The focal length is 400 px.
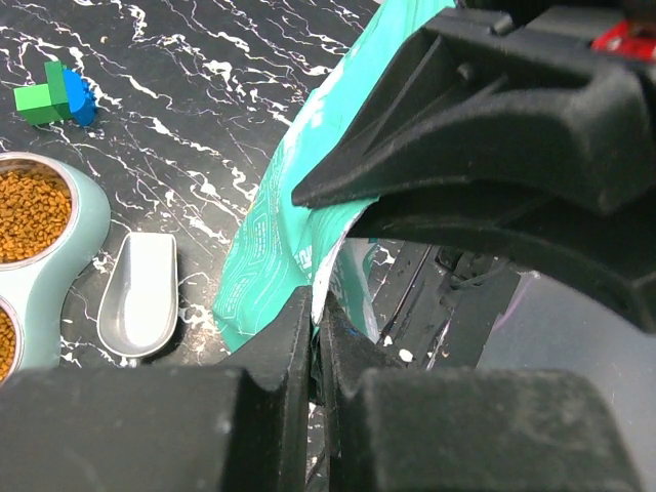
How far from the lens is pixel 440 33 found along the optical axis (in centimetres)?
12.0

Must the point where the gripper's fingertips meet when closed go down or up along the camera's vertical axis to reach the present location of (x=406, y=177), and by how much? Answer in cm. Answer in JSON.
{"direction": "up", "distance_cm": 3.9}

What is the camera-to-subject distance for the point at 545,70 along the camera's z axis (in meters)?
0.075

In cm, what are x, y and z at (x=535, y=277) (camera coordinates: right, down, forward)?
(29.7, 3.9, 55.1)

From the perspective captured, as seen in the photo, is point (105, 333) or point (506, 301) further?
point (506, 301)

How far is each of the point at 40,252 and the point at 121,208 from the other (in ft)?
0.347

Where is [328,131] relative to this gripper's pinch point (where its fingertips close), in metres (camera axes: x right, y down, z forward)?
(0.005, -0.071, 0.030)

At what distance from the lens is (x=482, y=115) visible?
7.9cm

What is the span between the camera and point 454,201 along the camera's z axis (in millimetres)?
121

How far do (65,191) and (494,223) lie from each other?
0.495 metres

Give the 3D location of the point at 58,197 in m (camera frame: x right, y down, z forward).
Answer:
(-0.304, -0.061, 0.462)

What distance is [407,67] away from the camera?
0.459 ft

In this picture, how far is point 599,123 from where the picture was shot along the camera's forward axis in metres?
0.060

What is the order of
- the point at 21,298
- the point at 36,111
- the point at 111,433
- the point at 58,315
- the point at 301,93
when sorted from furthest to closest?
the point at 301,93 → the point at 36,111 → the point at 58,315 → the point at 21,298 → the point at 111,433

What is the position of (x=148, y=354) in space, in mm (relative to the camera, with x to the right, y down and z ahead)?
(-178, 108, 413)

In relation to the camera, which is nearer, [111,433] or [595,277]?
[111,433]

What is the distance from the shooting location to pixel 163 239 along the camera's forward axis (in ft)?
1.514

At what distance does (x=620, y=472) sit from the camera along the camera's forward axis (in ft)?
0.095

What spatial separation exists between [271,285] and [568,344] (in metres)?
0.501

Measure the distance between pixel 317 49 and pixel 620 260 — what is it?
609mm

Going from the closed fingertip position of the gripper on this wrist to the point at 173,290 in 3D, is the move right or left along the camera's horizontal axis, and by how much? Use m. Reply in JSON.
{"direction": "left", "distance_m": 0.166}

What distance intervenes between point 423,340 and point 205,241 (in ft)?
0.984

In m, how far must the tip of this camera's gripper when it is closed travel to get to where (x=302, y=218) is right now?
0.037

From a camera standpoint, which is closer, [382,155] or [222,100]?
[382,155]

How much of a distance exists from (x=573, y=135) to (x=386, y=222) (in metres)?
0.080

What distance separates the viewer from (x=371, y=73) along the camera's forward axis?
169 millimetres

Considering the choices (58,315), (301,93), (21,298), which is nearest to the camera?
(21,298)
